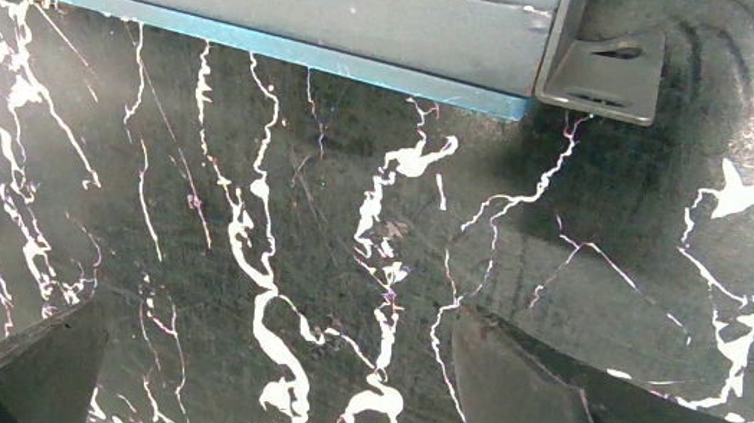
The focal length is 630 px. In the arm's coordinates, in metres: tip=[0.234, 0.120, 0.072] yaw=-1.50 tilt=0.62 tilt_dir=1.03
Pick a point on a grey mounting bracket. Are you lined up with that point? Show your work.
Grey mounting bracket: pixel (599, 76)
Going straight down, the gripper lands at: (376, 212)
Error right in the image ≈ 0.056 m
Error up in the image ≈ 0.056 m
Image right, in the arm's axes = (cos(yaw), sin(yaw)) = (cos(-1.50), sin(-1.50)) = (0.071, -0.997)
Image up, in the arm's axes = (-sin(yaw), cos(yaw)) = (0.997, 0.071)
Move = error right · image right + error up · image up = 0.056 · (0.071, -0.997) + 0.056 · (0.997, 0.071) = (0.060, -0.052) m
Target = tip + move = (0.234, 0.120) + (0.060, -0.052) = (0.294, 0.068) m
Length of the move = √(0.060² + (-0.052)²) = 0.079 m
Lined up (within 0.02 m)? 0.079 ≥ 0.02, so no
